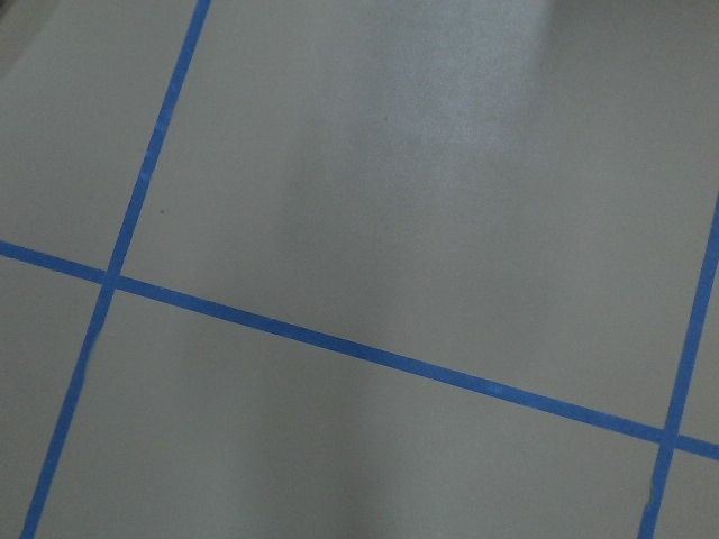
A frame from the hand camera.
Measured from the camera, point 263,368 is 36.1 cm away.
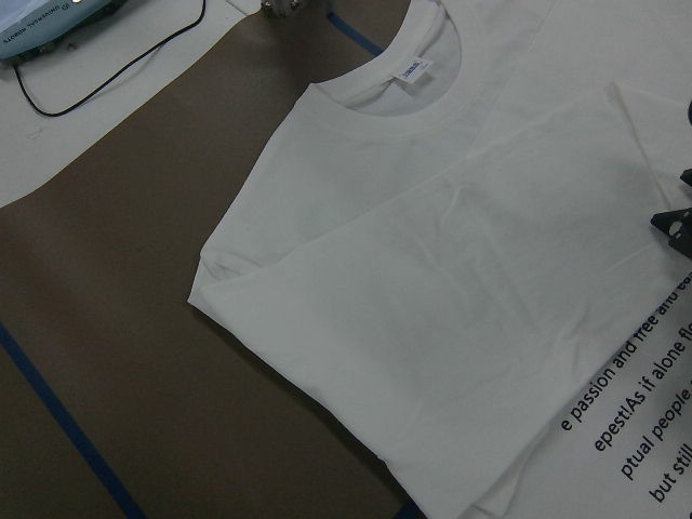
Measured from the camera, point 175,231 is 41.5 cm away.
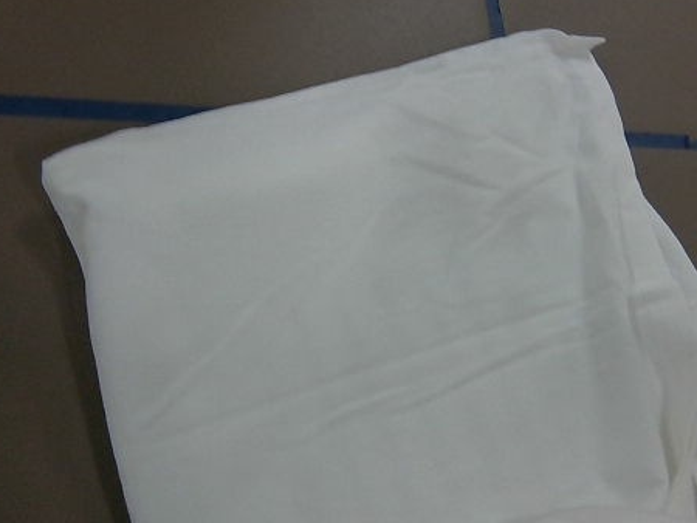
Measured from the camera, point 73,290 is 33.0 cm away.
